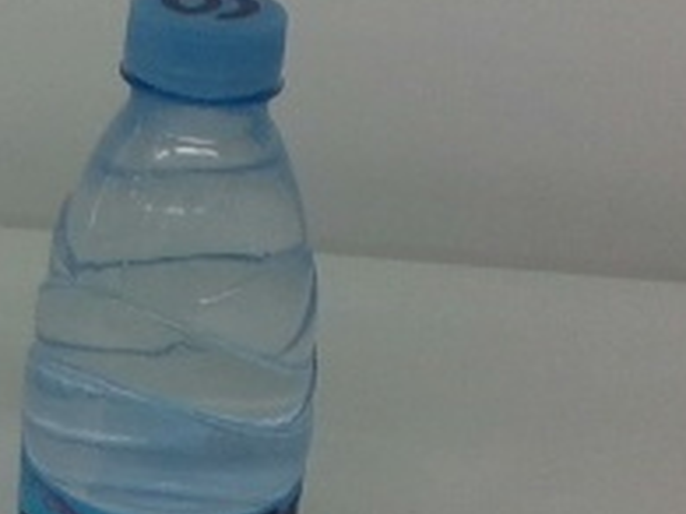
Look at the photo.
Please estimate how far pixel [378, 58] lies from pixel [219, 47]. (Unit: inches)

12.9 inches.

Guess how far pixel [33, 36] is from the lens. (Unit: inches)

23.7 inches.

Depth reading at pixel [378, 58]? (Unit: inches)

24.6 inches.

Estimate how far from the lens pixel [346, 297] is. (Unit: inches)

23.5 inches.

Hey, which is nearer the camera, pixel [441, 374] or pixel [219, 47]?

Pixel [219, 47].

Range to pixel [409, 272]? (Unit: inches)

24.6 inches.

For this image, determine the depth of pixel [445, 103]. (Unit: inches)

25.1 inches.

